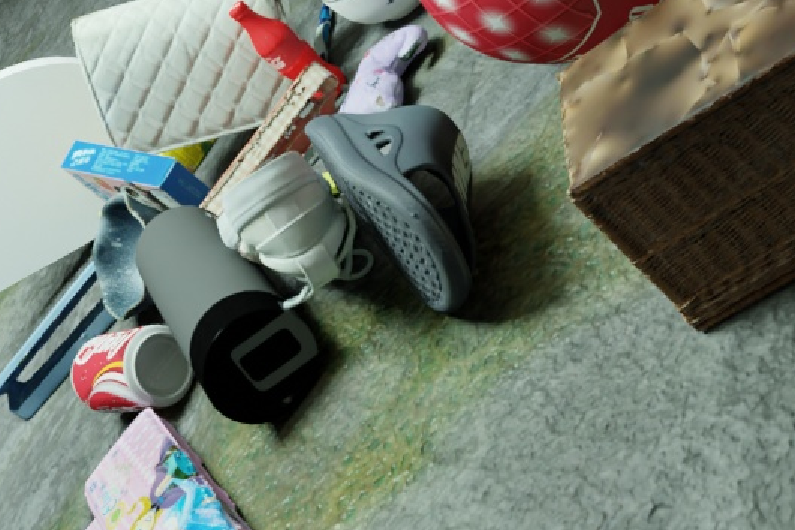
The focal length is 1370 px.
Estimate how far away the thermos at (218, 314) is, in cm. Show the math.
Edge pixels: (141, 233), (298, 405)
True size parallel to the image plane ≈ 17.3 cm
Size in pixels = sqrt((298 - 141)^2 + (405 - 233)^2) = 233 px
Depth = focal length * true size / size in pixels = 1370 * 17.3 / 233 = 101.7 cm
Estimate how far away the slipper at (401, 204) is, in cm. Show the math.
Edge pixels: (334, 113), (460, 308)
True size parallel to the image plane ≈ 15.4 cm
Size in pixels = sqrt((460 - 334)^2 + (308 - 113)^2) = 232 px
Depth = focal length * true size / size in pixels = 1370 * 15.4 / 232 = 90.9 cm
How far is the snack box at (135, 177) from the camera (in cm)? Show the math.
Edge pixels: (60, 163), (208, 192)
True size parallel to the image plane ≈ 13.5 cm
Size in pixels = sqrt((208 - 60)^2 + (192 - 163)^2) = 151 px
Depth = focal length * true size / size in pixels = 1370 * 13.5 / 151 = 122.5 cm
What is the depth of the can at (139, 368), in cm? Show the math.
Edge pixels: (70, 369), (192, 369)
True size parallel to the image plane ≈ 9.6 cm
Size in pixels = 192 - 70 = 122 px
Depth = focal length * true size / size in pixels = 1370 * 9.6 / 122 = 107.8 cm
